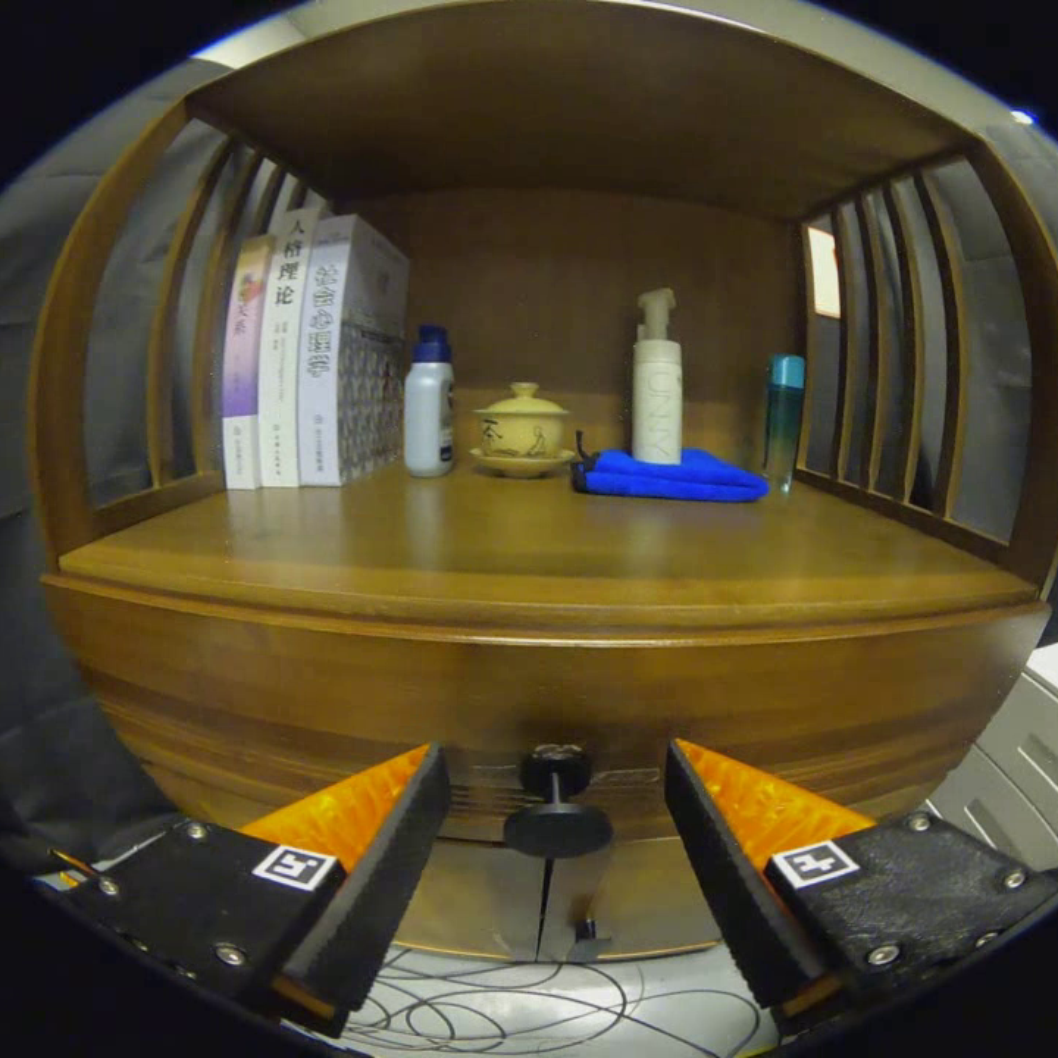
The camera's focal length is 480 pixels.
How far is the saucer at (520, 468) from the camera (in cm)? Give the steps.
Physical size ~ 7.1 cm
Edge pixels: (479, 462), (569, 464)
Apparent size = sqrt((569 - 479)**2 + (464 - 462)**2) = 90 px
Distance from the camera = focal length * physical size / apparent size = 480 * 7.1 / 90 = 37.9 cm
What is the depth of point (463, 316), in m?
0.430
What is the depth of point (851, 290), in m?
0.317
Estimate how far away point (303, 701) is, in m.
0.148
